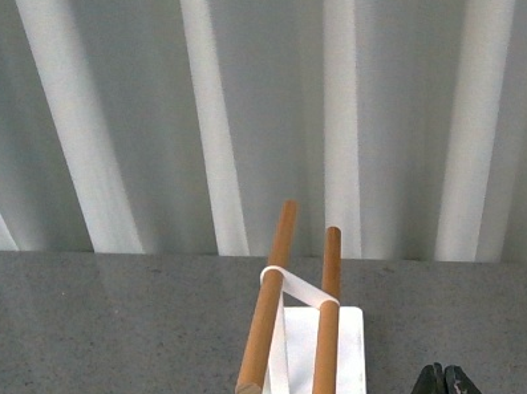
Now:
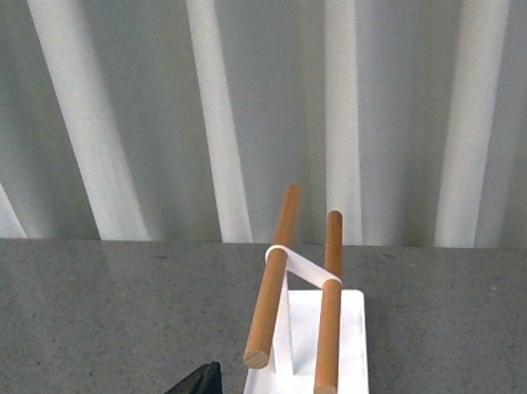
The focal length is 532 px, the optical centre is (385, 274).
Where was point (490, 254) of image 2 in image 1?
[492, 268]
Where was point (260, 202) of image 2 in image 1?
[257, 214]
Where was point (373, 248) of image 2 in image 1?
[373, 262]
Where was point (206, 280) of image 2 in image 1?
[201, 295]
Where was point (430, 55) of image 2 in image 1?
[432, 65]
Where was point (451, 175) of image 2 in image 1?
[453, 188]
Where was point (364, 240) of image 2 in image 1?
[363, 254]
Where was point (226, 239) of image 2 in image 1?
[222, 252]
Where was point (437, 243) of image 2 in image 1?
[438, 257]
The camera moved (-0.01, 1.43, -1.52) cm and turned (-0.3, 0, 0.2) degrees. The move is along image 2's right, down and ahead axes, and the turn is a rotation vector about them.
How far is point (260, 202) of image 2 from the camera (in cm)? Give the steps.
Same point in image 1: (257, 214)
Lens distortion: small
Without the rotation = (257, 214) rotated by (0.3, 0, -0.2) degrees = (257, 212)
Disparity in y = 212 - 202 = 10 px
Pixels from centre = 212 - 274 = -62 px
Depth = (focal length × move down - pixels from centre × move ahead) / disparity = (532 × 1.43 - (-62) × (-1.52)) / 10 = (760.76 - 94.24) / 10 = 666.52 / 10 = 66.7 cm
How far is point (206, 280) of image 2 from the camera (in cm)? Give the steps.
Same point in image 1: (201, 295)
Lens distortion: small
Without the rotation = (201, 295) rotated by (0.3, 0, -0.2) degrees = (201, 293)
Disparity in y = 293 - 280 = 13 px
Pixels from centre = 293 - 274 = 19 px
Depth = (focal length × move down - pixels from centre × move ahead) / disparity = (532 × 1.43 - 19 × (-1.52)) / 13 = (760.76 - (-28.88)) / 13 = 789.64 / 13 = 60.7 cm
